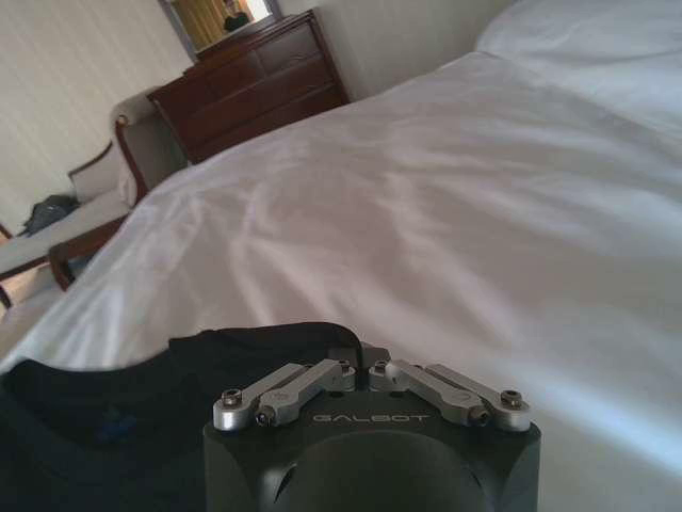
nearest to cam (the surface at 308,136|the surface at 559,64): the surface at 559,64
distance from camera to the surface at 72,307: 78.8 centimeters
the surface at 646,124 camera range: 48.0 centimeters
